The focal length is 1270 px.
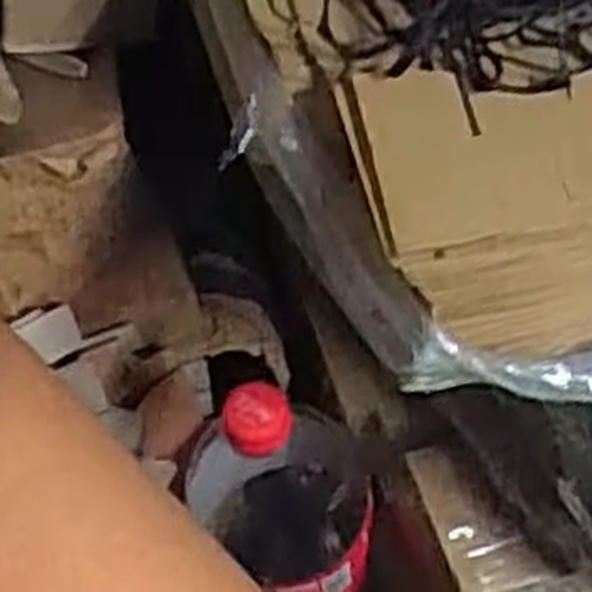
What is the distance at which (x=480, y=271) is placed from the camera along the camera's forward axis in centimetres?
42.5

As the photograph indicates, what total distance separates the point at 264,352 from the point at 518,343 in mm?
270

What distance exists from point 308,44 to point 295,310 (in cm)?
23.4

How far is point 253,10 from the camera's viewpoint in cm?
48.3

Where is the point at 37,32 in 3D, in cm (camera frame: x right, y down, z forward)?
(-11.8, -12.0, 57.8)

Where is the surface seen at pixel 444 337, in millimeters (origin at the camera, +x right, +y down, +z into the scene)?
(50, 14, 429)

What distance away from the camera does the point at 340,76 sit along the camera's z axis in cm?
47.0

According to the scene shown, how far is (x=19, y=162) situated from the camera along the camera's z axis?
0.56 m

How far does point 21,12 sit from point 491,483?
32.3 cm

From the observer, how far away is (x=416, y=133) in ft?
1.48

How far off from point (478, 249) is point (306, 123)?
90 millimetres

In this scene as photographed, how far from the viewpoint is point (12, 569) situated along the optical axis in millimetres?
245

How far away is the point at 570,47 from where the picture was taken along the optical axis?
0.46m

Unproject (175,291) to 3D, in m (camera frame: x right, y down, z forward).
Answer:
(-0.062, -0.002, 0.652)

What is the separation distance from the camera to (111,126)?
56.4 centimetres

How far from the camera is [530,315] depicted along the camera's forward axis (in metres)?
0.44
